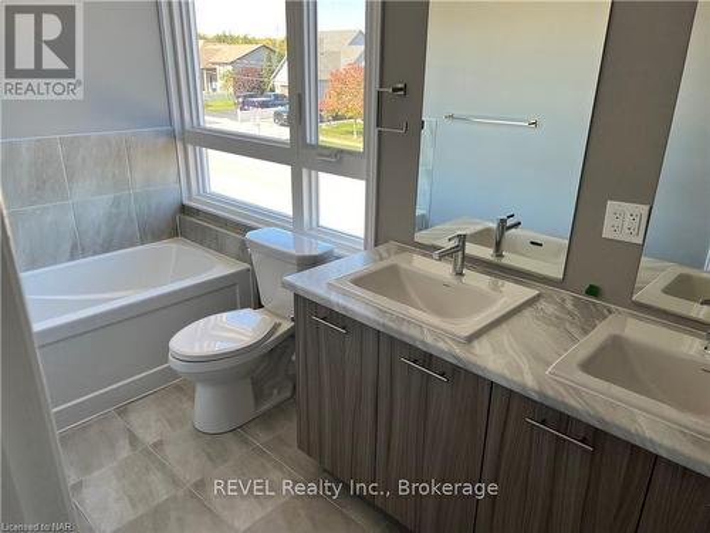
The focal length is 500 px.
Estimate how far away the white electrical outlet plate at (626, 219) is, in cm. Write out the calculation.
Edges: (604, 218), (646, 225)
Physical size ≈ 12.7 cm
Size in the image = √((646 - 604)² + (225 - 218)²) = 43 px
Depth = focal length × physical size / size in the image = 500 × 12.7 / 43 = 147.7 cm
